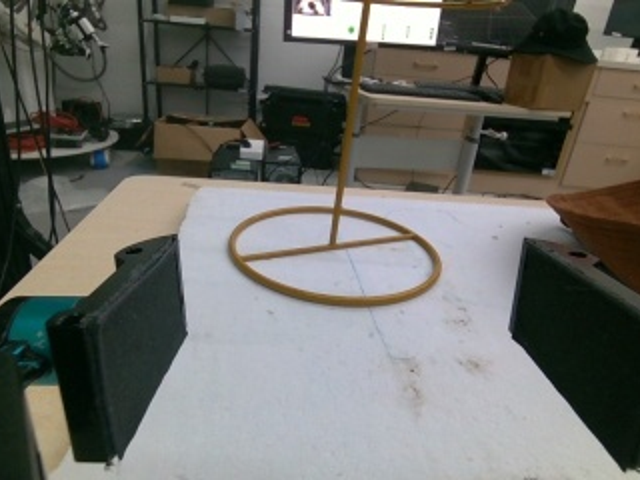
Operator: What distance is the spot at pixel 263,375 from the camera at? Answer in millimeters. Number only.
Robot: 209
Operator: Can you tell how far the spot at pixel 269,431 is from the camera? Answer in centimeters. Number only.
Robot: 17.9
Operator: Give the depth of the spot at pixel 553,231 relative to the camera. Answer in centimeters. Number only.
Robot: 43.4
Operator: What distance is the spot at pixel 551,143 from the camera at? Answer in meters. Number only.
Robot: 2.790
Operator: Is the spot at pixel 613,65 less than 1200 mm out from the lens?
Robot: no
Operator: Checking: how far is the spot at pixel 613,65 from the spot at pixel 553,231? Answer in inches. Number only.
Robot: 108.9
